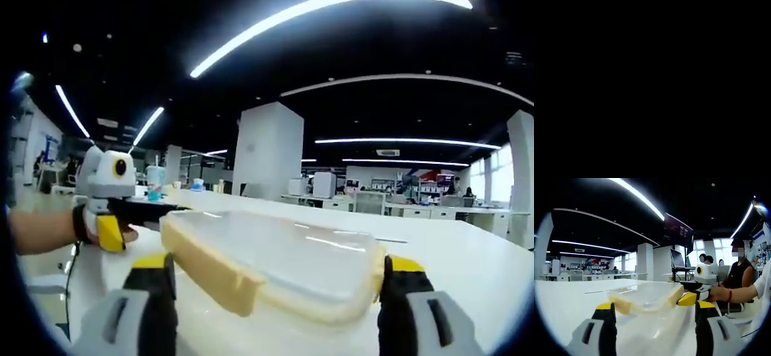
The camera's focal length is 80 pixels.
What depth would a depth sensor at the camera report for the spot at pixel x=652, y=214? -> 2.32 m
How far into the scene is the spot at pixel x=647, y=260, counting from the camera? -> 4.38 m
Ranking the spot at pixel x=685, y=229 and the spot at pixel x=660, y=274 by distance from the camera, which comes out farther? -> the spot at pixel x=660, y=274
